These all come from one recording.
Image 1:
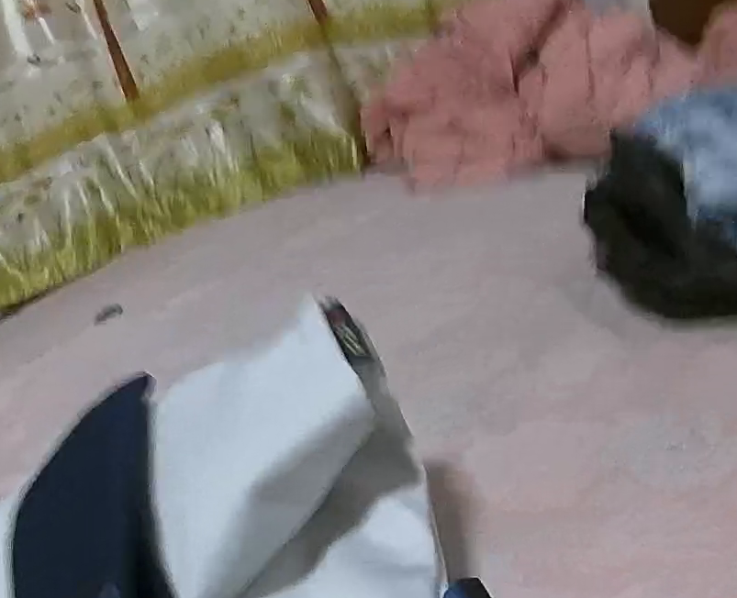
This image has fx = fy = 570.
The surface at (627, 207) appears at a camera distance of 42.6 cm.
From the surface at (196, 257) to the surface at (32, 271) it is 62.3 cm.
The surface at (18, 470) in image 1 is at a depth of 43.6 cm.
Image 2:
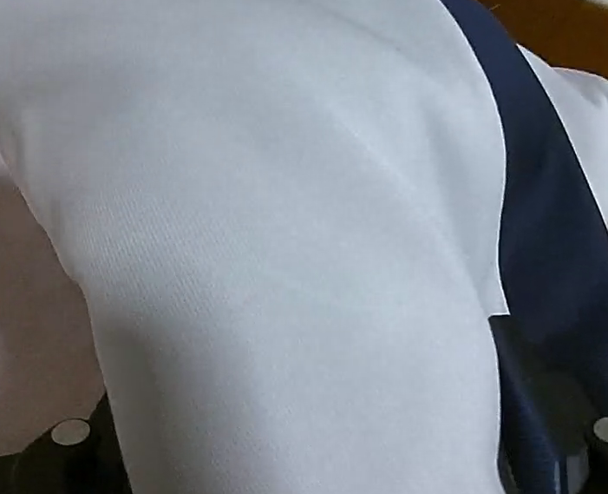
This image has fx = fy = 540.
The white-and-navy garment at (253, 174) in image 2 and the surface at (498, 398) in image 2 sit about 5.6 cm from each other.
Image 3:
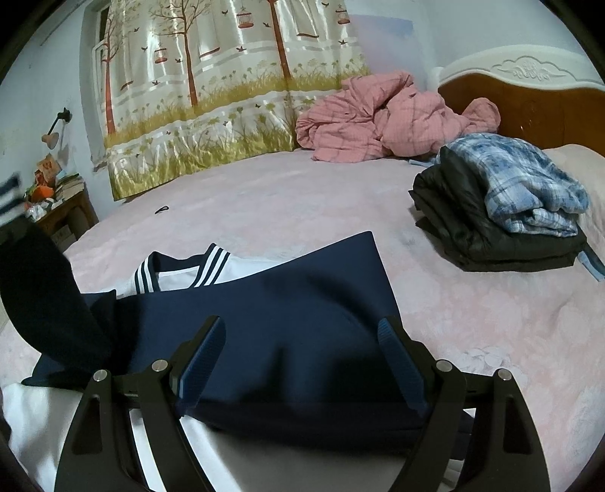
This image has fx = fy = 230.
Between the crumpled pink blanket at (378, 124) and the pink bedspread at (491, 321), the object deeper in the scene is the crumpled pink blanket.
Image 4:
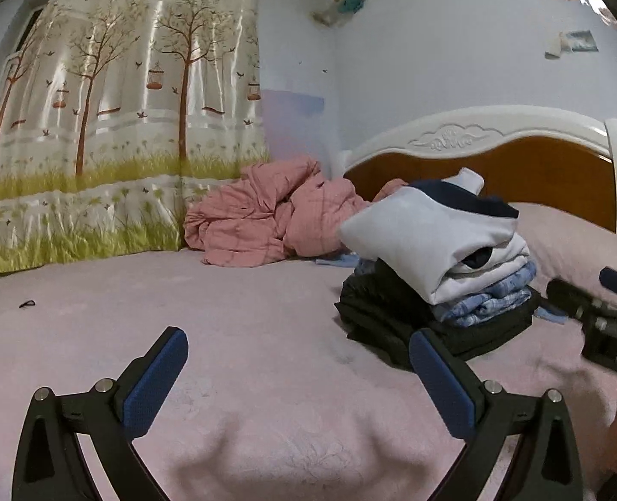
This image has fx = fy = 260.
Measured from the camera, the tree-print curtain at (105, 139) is 80.7 cm away.
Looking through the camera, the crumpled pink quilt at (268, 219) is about 89.8 cm away.
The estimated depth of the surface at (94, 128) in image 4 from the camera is 78.1 cm.
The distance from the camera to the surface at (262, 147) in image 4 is 122.4 cm.
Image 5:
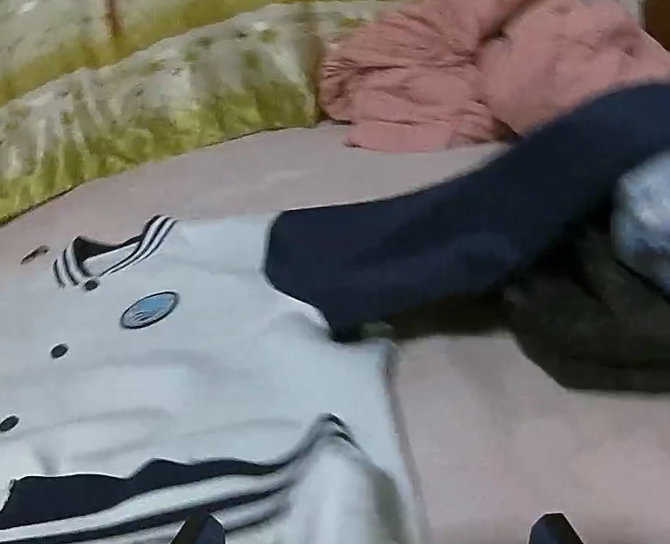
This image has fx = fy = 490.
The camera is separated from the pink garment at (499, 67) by 75.0 cm.
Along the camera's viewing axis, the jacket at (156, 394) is 30.8 cm out.
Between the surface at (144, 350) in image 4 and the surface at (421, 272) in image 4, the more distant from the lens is the surface at (144, 350) in image 4.
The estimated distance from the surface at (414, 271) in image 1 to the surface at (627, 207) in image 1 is 25.3 cm.
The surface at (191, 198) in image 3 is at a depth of 70.8 cm.
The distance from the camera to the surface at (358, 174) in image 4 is 130.2 cm.
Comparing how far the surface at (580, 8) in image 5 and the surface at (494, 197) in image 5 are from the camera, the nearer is the surface at (494, 197) in image 5.
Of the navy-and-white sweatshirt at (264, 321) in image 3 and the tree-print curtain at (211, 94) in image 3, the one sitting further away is the tree-print curtain.
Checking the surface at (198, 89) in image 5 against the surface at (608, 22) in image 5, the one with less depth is the surface at (608, 22) in image 5.
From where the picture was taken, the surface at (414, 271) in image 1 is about 61.4 cm away.
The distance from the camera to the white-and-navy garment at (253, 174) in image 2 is 8.3 cm.
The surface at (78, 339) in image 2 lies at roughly 27.7 cm from the camera.
